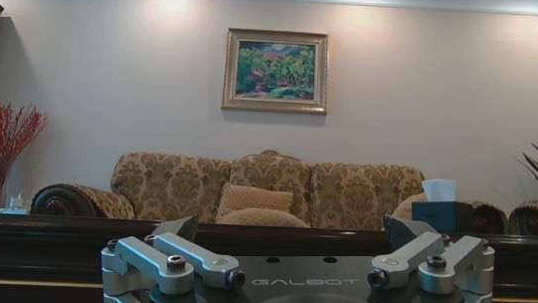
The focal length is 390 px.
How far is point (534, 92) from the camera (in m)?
2.984
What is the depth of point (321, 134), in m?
2.847
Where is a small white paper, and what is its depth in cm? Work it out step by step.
Position in the image: (440, 189)
Opposite edges: (424, 190), (455, 190)
Span in the image = 455 - 424 = 31 px
True span ≈ 8.4 cm
Distance from the camera = focal length * true span / span in the image = 390 * 8.4 / 31 = 105.7 cm
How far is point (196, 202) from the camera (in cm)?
238.7
